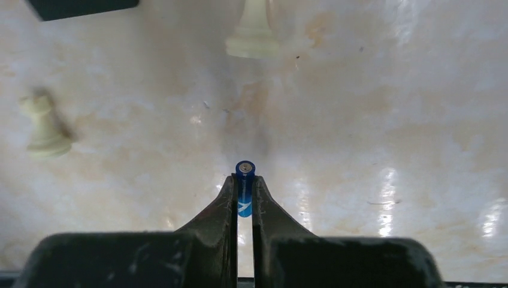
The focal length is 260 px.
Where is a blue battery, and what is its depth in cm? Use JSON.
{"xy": [245, 168], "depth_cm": 13.6}
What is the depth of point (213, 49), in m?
0.13
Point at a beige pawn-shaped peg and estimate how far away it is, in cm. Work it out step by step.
Location: (50, 145)
Endpoints: (40, 95), (51, 157)
Size in pixels = √((51 - 40)² + (157 - 95)²) = 63 px
Real size ≈ 3.9 cm
Depth = focal length · real size / size in pixels = 260 · 3.9 / 63 = 16.1 cm
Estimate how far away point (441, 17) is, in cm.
11.2
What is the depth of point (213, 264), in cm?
4.9
